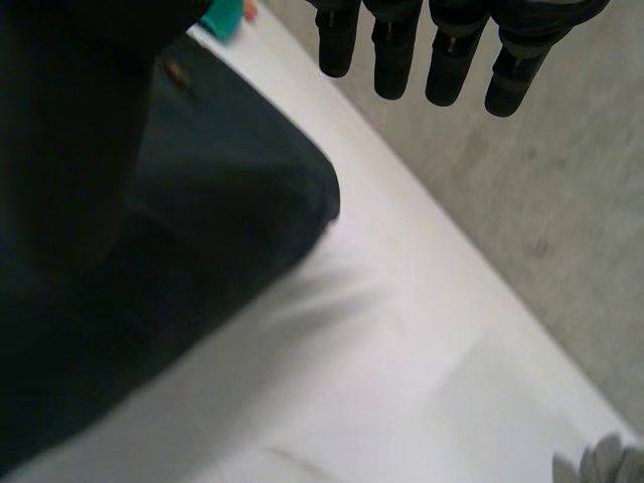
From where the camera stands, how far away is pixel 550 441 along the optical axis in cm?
35.2

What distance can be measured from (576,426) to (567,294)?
20.4 centimetres

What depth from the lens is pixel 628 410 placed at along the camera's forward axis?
0.523 metres

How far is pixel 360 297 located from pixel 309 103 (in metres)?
0.357

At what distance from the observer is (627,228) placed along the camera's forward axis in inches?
20.03

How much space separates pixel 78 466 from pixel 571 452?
15.95 inches

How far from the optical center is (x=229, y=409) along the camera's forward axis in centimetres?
18.3

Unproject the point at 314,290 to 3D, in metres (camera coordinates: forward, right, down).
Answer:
(0.280, -0.003, 0.037)

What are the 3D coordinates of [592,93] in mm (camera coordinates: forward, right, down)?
(522, 364, -193)

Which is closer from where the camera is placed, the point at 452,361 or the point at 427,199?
the point at 452,361

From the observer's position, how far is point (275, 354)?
0.221 metres

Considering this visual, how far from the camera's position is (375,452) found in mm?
219

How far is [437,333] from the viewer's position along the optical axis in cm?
35.0

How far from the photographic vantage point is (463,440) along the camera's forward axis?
0.273 meters

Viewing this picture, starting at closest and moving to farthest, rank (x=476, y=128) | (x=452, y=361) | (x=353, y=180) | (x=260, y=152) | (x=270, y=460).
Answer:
(x=270, y=460) < (x=260, y=152) < (x=452, y=361) < (x=353, y=180) < (x=476, y=128)

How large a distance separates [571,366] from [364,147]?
1.387 ft

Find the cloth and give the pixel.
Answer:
(192, 253)

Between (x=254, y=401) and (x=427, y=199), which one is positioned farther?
(x=427, y=199)
